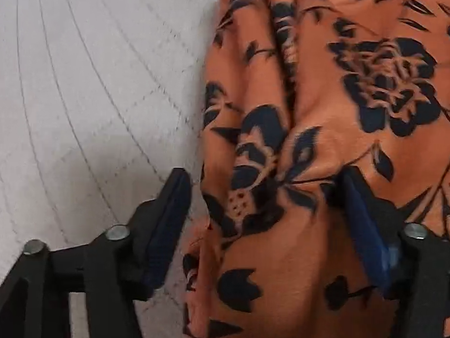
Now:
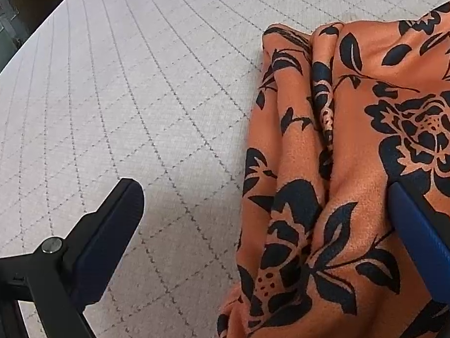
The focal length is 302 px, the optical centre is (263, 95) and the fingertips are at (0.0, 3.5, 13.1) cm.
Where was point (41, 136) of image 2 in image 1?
out of view
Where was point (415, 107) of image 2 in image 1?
[371, 50]
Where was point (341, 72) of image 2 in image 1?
[306, 6]
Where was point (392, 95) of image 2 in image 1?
[351, 34]
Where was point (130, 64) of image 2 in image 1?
[81, 12]
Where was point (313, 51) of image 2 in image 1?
[270, 0]
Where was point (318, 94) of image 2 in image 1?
[280, 30]
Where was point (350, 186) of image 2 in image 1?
[315, 112]
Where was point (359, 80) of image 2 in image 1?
[322, 14]
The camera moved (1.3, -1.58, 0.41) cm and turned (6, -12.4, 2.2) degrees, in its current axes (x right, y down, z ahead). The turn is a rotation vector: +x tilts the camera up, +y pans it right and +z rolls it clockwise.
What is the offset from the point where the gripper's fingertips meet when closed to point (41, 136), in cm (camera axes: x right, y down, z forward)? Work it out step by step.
Same point in image 1: out of view, so can't triangulate
Depth ≈ 23.7 cm
Right of the camera ≈ -21.9 cm
Down from the camera ≈ 4.0 cm
Offset = (right, down, depth) − fingertips = (-21.9, 4.0, 23.7) − (0.0, 3.5, 13.1) = (-21.9, 0.5, 10.6) cm
Would closing now pinch that exact spot? no
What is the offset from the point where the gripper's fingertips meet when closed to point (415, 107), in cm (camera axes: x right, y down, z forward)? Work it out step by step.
Same point in image 1: (371, 50)
Lens distortion: too large to triangulate
Depth ≈ 14.3 cm
Right of the camera ≈ 7.9 cm
Down from the camera ≈ 0.6 cm
Offset = (right, down, depth) − fingertips = (7.9, 0.6, 14.3) − (0.0, 3.5, 13.1) = (7.9, -2.9, 1.2) cm
Would closing now pinch that exact spot? no
